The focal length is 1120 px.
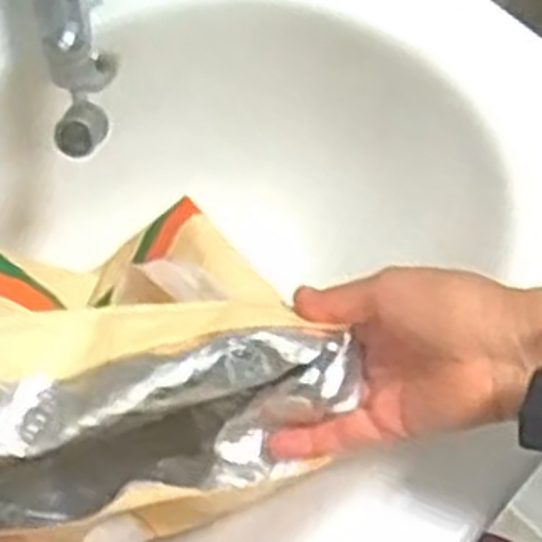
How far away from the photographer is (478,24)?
670 mm

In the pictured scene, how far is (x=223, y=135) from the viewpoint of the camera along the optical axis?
2.508ft

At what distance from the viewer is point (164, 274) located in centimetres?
62.6

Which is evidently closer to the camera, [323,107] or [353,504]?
[353,504]

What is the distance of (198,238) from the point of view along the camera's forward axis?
0.621 meters

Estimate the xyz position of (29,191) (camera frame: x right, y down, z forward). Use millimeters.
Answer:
(-160, -53, 741)

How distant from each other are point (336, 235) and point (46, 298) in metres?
0.237

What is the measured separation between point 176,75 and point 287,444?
27.3 centimetres

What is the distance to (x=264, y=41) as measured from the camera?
696 millimetres

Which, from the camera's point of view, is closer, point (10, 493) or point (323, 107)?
point (10, 493)

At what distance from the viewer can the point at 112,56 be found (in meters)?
0.699

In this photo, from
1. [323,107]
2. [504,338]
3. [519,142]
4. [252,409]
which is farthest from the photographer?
[323,107]

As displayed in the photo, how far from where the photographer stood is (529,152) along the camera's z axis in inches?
26.09

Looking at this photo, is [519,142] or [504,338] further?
[519,142]

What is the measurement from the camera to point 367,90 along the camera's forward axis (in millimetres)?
714

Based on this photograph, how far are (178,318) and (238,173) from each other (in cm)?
25.0

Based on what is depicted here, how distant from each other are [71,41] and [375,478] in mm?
276

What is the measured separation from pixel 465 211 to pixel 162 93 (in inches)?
8.87

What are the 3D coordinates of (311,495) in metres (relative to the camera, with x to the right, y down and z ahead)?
(0.021, 0.116, 0.581)

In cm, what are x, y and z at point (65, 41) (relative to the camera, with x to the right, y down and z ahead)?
(-10.8, -12.0, 58.4)

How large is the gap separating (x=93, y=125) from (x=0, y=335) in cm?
11.7

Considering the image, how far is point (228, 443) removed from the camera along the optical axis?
560 millimetres

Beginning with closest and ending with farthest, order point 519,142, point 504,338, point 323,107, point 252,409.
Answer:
point 504,338 < point 252,409 < point 519,142 < point 323,107
